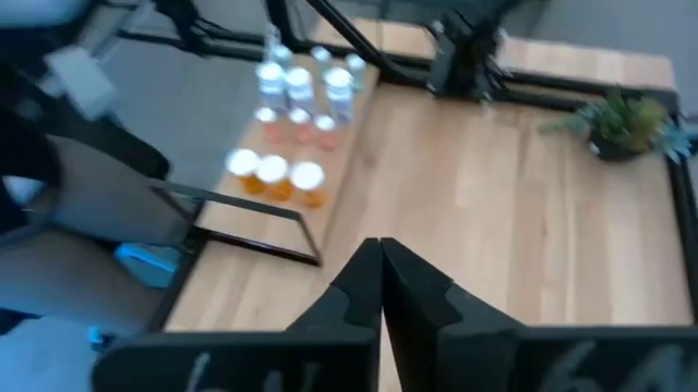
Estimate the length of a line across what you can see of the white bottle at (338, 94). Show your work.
Actual span ~ 9.6 cm
Edge pixels: (337, 67), (341, 124)
Span in pixels = sqrt((341 - 337)**2 + (124 - 67)**2) = 57 px
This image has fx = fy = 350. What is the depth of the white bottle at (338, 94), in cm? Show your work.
Depth = focal length * actual span / span in pixels = 350 * 9.6 / 57 = 58.9 cm
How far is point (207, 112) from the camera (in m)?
1.872
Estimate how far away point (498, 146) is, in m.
0.643
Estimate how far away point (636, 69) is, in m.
0.711
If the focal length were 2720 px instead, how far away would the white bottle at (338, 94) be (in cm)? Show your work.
Depth = focal length * actual span / span in pixels = 2720 * 9.6 / 57 = 458.1 cm
